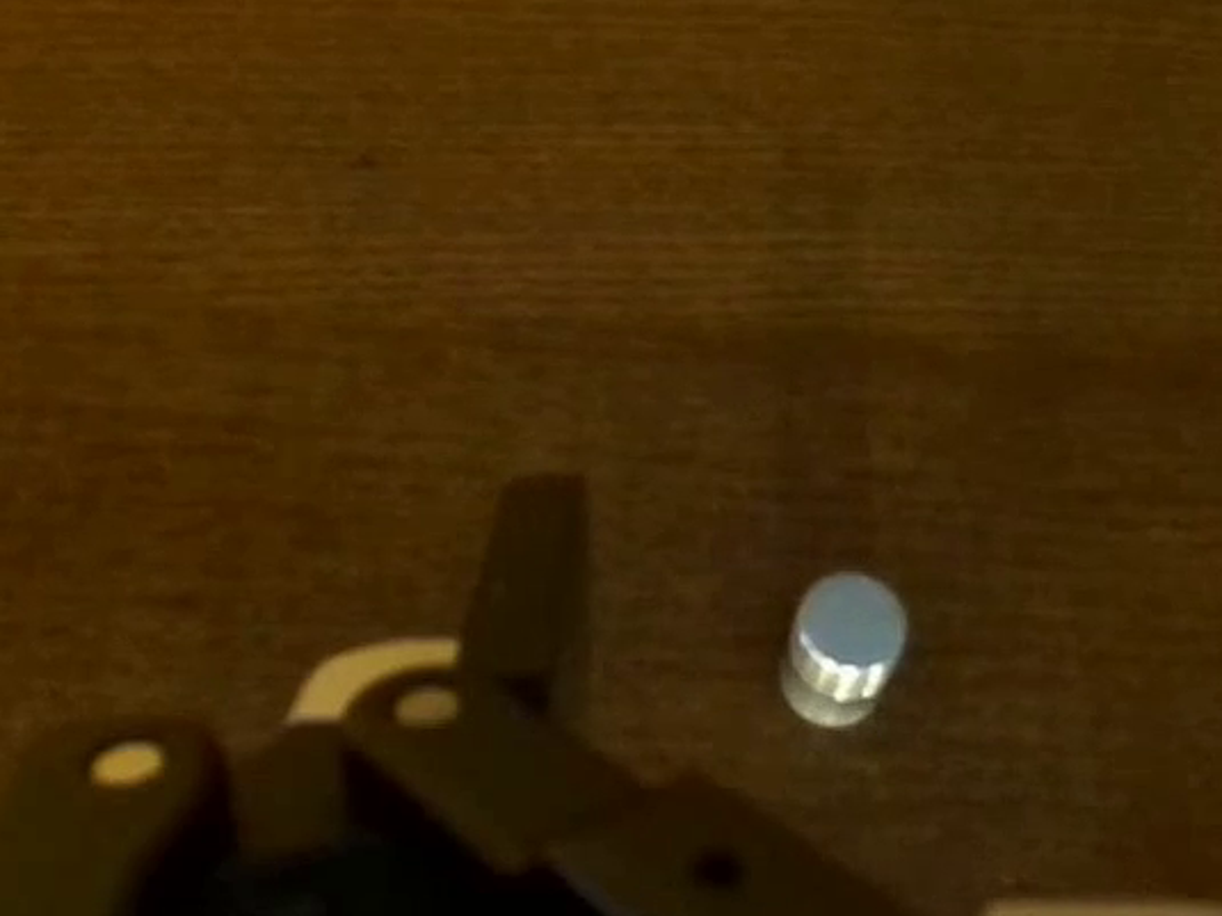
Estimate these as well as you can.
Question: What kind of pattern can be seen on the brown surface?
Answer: It has a wood-grain pattern of fine streaks running from side to side.

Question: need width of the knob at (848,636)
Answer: 0.5 inches wide.

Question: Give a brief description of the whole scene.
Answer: A dimly lit brown surface with a wood-grain look fills most of the view. A small, shiny, silvery cylinder sits on it towards the lower right. Dark jointed gripper parts reach in from the bottom left.

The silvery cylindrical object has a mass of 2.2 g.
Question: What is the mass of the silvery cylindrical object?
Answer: The silvery cylindrical object has a mass of 2.2 g.

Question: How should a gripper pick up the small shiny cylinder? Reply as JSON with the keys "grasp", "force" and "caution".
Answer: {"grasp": "close the fingers on opposite sides of its curved wall", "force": "gentle to moderate", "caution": "the smooth, shiny side may slip, so check the hold before lifting"}

